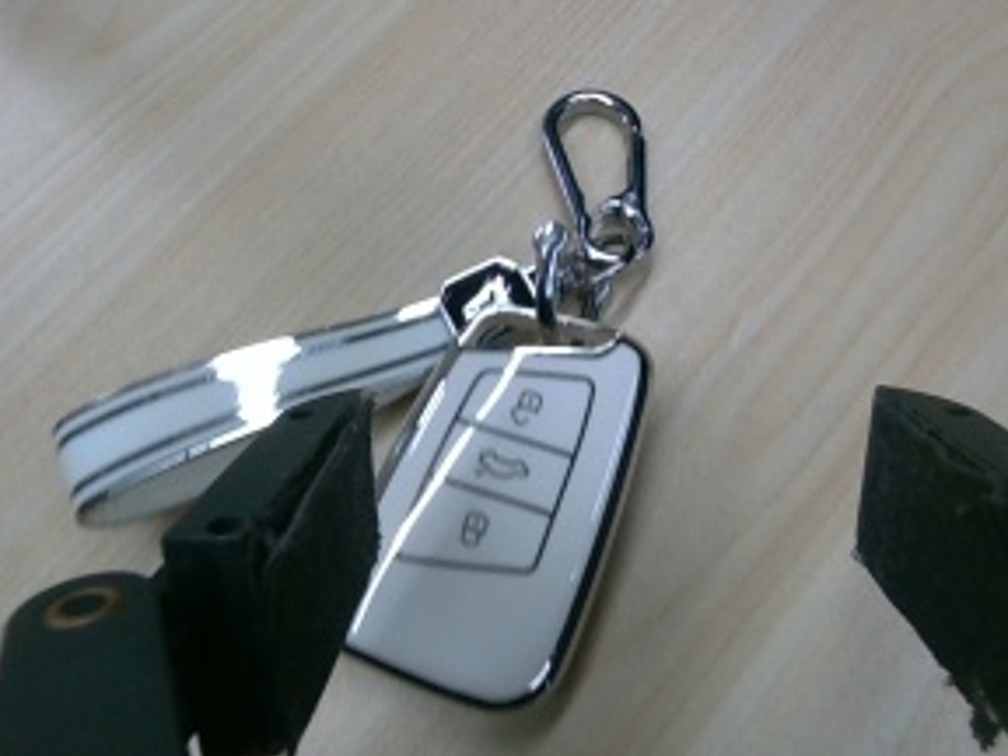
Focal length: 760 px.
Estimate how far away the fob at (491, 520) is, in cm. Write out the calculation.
True size ≈ 6.3 cm
Edge pixels: (439, 687), (553, 323)
Apparent size = √((553 − 439)² + (687 − 323)²) = 381 px
Depth = focal length × true size / apparent size = 760 × 6.3 / 381 = 12.6 cm
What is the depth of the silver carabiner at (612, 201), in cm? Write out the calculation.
True size ≈ 1.6 cm
Edge pixels: (567, 206), (644, 199)
Apparent size = √((644 − 567)² + (206 − 199)²) = 77 px
Depth = focal length × true size / apparent size = 760 × 1.6 / 77 = 15.8 cm
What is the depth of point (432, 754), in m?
0.127
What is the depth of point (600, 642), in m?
0.133
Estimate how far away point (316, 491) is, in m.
0.079
